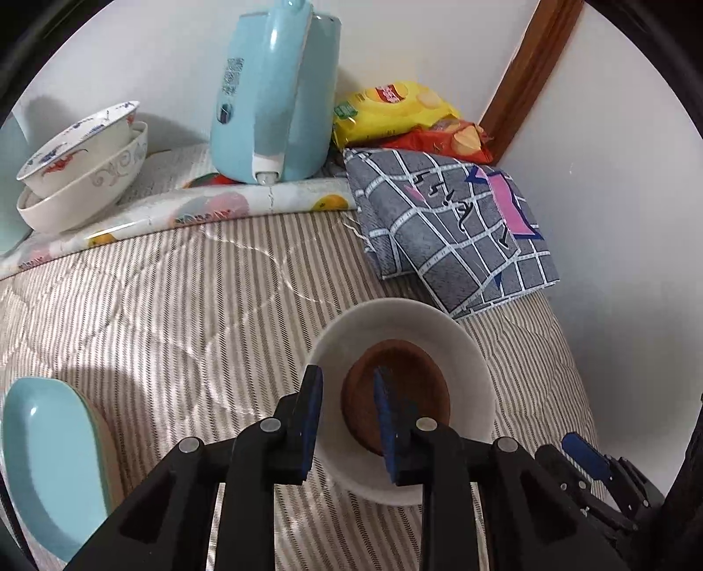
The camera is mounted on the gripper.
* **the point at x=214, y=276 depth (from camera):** 8.2 inches
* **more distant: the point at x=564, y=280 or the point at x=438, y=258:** the point at x=564, y=280
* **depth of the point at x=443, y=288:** 7.9 inches
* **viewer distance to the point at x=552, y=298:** 15.9 inches
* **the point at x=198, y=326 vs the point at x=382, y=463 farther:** the point at x=198, y=326
